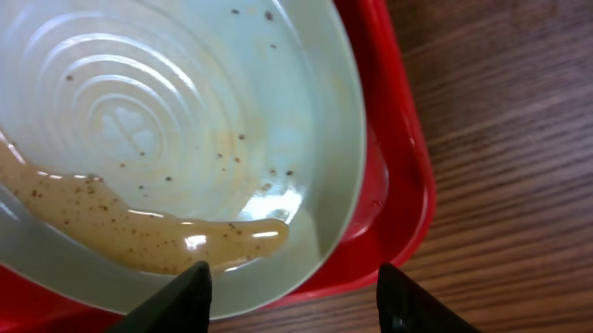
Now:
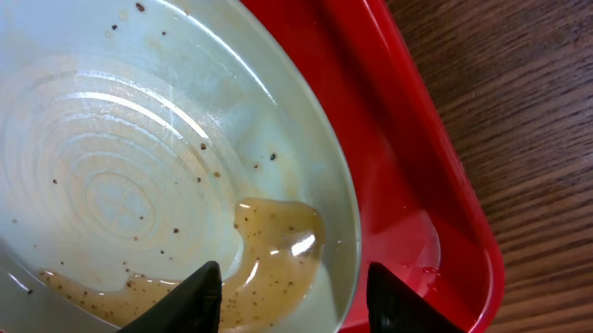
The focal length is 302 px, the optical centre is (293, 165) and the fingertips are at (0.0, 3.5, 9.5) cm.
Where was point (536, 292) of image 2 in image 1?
[459, 228]
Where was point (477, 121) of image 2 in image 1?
[430, 69]
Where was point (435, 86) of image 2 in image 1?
[401, 33]
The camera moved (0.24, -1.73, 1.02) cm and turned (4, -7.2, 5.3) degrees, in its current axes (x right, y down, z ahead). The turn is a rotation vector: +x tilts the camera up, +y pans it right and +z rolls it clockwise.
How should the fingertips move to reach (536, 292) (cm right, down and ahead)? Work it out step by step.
Same point in image 1: (459, 228)
Lens distortion: small
Corrected for the turn = (459, 228) rotated by (-4, 7.2, -5.3) degrees = (523, 238)
Shift in y = 238 − 292 = -54 px
Pixels from centre = 238 − 165 = 73 px
Depth = (focal length × move down − pixels from centre × move ahead) / shift = (302 × (-1.73) − 73 × 1.02) / (-54) = (-522.46 − 74.46) / (-54) = -596.92 / (-54) = 11.1 cm
Right of the camera ≈ 9.1 cm
Down from the camera ≈ 4.7 cm
From the fingertips = (right, down, depth) − fingertips = (9.1, 4.7, 11.1) − (0.0, 3.5, 9.5) = (9.1, 1.2, 1.6) cm
If I closed now, would that point be between the fingertips? no
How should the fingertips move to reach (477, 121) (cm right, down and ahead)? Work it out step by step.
Same point in image 1: (430, 69)
Lens distortion: small
Corrected for the turn = (430, 69) rotated by (-4, 7.2, -5.3) degrees = (466, 72)
Shift in y = 72 − 121 = -49 px
Pixels from centre = 72 − 165 = -93 px
Depth = (focal length × move down − pixels from centre × move ahead) / shift = (302 × (-1.73) − (-93) × 1.02) / (-49) = (-522.46 − (-94.86)) / (-49) = -427.6 / (-49) = 8.7 cm
Right of the camera = (x − centre x) × depth / focal length = (477 − 293) × 8.7 / 302 = 5.3 cm
Down from the camera = (y − centre y) × depth / focal length = (121 − 165) × 8.7 / 302 = -1.3 cm
From the fingertips = (right, down, depth) − fingertips = (5.3, -1.3, 8.7) − (0.0, 3.5, 9.5) = (5.3, -4.8, -0.8) cm
If I closed now, would that point be between the fingertips? no
